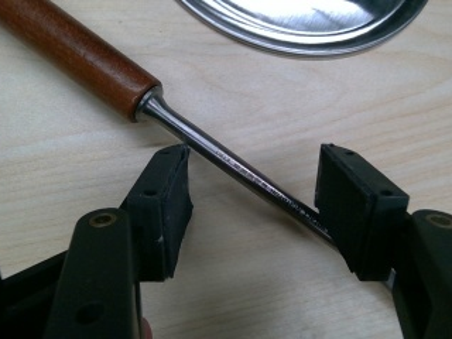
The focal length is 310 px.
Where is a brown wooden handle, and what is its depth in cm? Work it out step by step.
Position in the image: (102, 69)
Opposite edges: (53, 60), (80, 24)
Apparent size = sqrt((80 - 53)^2 + (60 - 24)^2) = 45 px
True size: about 1.6 cm
Distance = focal length * true size / apparent size = 310 * 1.6 / 45 = 11.0 cm
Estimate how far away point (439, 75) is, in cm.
13.7
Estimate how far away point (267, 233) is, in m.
0.114
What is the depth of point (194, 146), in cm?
9.9
